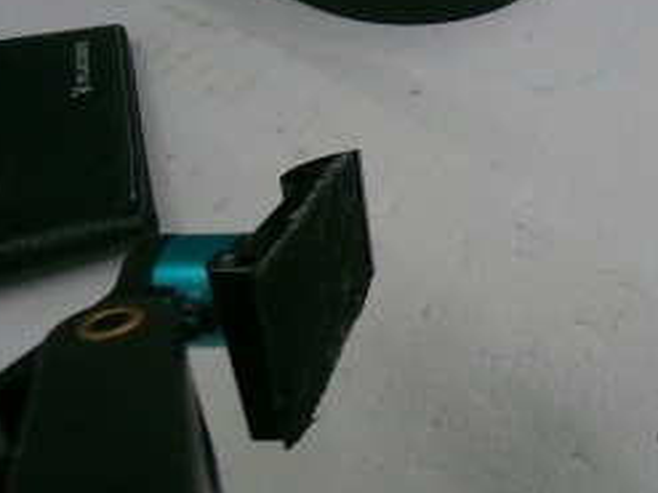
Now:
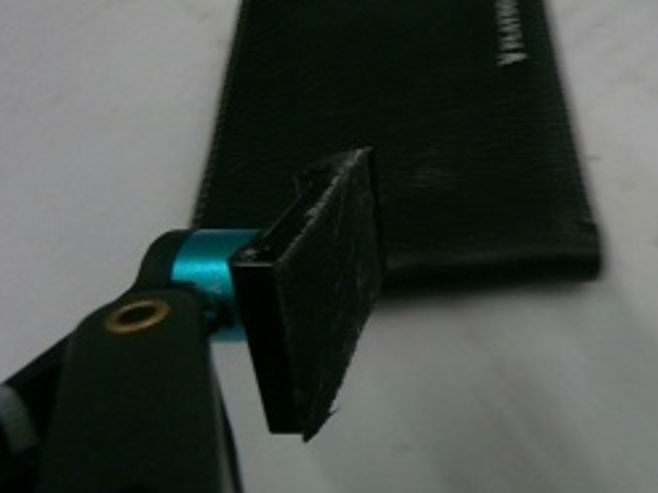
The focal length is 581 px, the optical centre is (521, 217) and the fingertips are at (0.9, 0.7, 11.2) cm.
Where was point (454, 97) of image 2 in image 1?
[23, 128]
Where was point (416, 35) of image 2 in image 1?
out of view
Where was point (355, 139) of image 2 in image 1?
out of view
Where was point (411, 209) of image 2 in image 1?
out of view
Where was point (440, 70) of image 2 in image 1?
[12, 109]
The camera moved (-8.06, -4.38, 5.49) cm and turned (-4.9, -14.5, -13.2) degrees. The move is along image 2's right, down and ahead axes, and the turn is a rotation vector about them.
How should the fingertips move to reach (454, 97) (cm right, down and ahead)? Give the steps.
Same point in image 1: (23, 128)
Lens distortion: small
With the camera's turn undone = (23, 128) rotated by (4.9, 14.5, 13.2) degrees = (260, 12)
Shift in x = 260 - 454 = -194 px
Pixels from centre = 260 - 521 = -261 px
Depth = (focal length × move right - pixels from centre × move ahead) / shift = (581 × (-8.06) - (-261) × 5.49) / (-194) = (-4682.86 - (-1432.89)) / (-194) = -3249.97 / (-194) = 16.8 cm
Right of the camera = (x - centre x) × depth / focal length = (454 - 521) × 16.8 / 581 = -1.9 cm
Down from the camera = (y - centre y) × depth / focal length = (97 - 217) × 16.8 / 581 = -3.5 cm
From the fingertips = (right, down, depth) - fingertips = (-1.9, -3.5, 16.8) - (0.9, 0.7, 11.2) = (-2.8, -4.2, 5.6) cm
Between the fingers? no
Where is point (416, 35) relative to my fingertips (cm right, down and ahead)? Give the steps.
Same point in image 1: out of view, so can't triangulate
Estimated depth ≈ 17.6 cm
Right of the camera = (x - centre x) × depth / focal length = (416 - 521) × 17.6 / 581 = -3.2 cm
Down from the camera = (y - centre y) × depth / focal length = (35 - 217) × 17.6 / 581 = -5.5 cm
From the fingertips = (right, down, depth) - fingertips = (-3.2, -5.5, 17.6) - (0.9, 0.7, 11.2) = (-4.1, -6.2, 6.4) cm
Between the fingers? no
